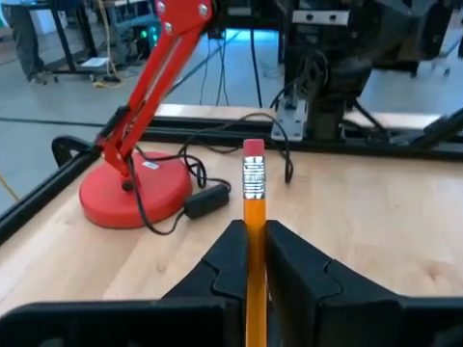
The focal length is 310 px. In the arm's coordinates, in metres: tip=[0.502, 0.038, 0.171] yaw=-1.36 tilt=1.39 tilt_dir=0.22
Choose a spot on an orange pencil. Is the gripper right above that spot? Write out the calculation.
Orange pencil: pixel (254, 165)
Spot straight below the gripper: (254, 231)
Offset right in the image ≈ 0.000 m
Offset up in the image ≈ 0.007 m
Image right, in the arm's axes = (cos(yaw), sin(yaw)) = (cos(-1.36), sin(-1.36)) = (0.209, -0.978)
Image up, in the arm's axes = (-sin(yaw), cos(yaw)) = (0.978, 0.209)
Move = offset right × image right + offset up × image up = 0.000 × (0.209, -0.978) + 0.007 × (0.978, 0.209) = (0.007, 0.001) m
Target = tip + move = (0.502, 0.038) + (0.007, 0.001) = (0.509, 0.039) m
Length of the move = √(0.007² + 0.001²) = 0.007 m
Lined up (within 0.02 m)? 0.007 < 0.02, so yes
